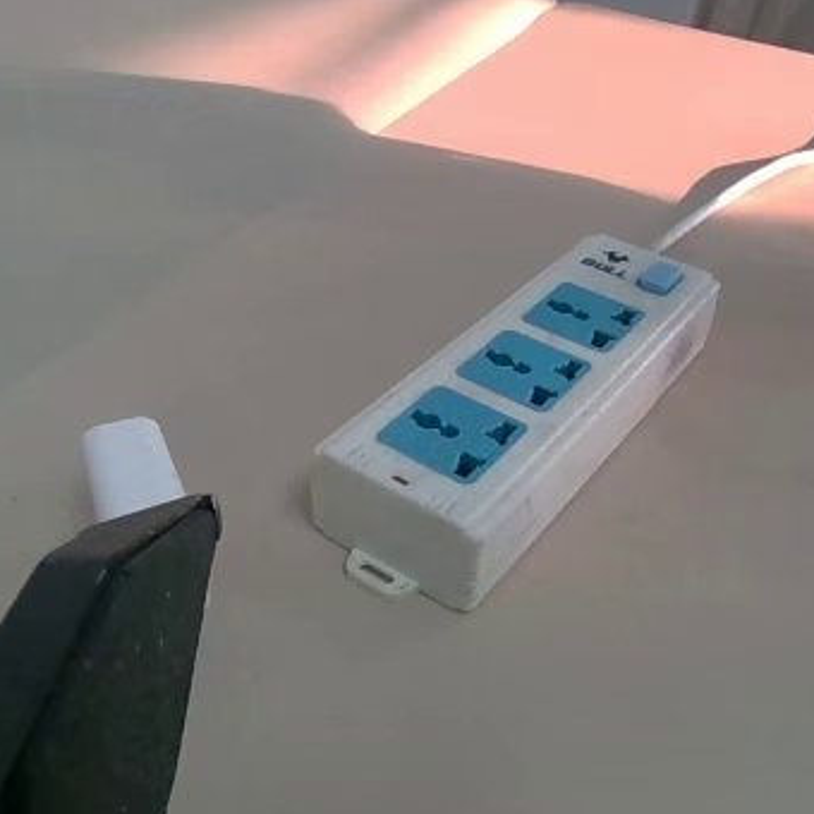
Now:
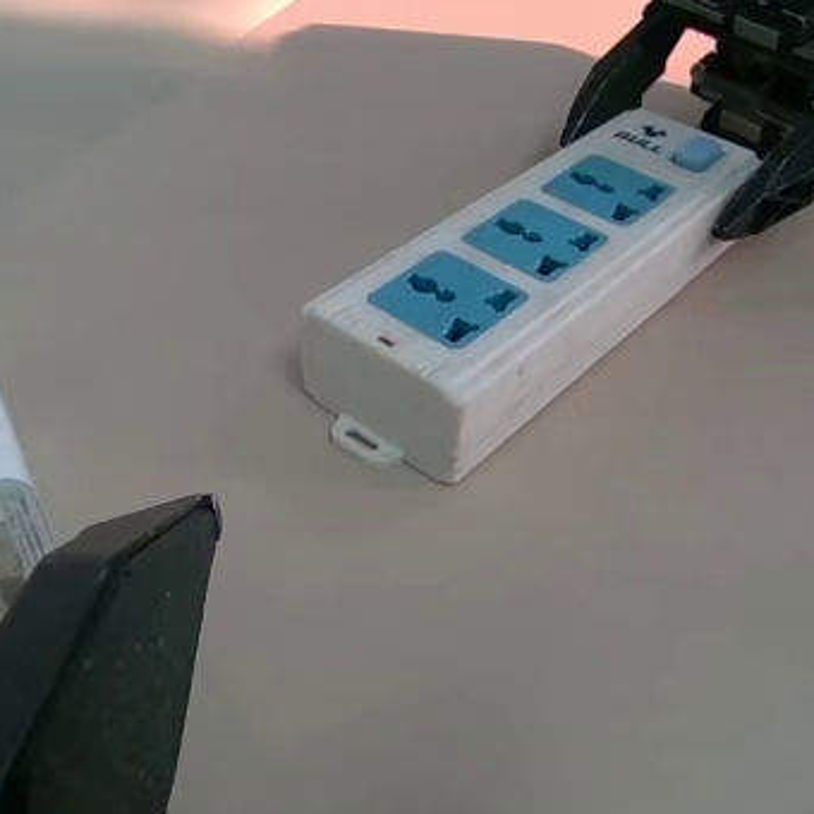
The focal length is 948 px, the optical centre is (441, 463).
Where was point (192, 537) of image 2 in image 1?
on the gripper
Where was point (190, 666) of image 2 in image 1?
on the gripper
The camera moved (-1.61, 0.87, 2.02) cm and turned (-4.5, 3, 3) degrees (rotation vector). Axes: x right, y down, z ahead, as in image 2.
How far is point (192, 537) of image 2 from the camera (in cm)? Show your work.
Match in image 1: it moves with the camera, so can't triangulate
Depth by eye ≈ 9.3 cm
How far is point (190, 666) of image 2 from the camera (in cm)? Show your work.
Match in image 1: it moves with the camera, so can't triangulate
Depth by eye ≈ 9.2 cm
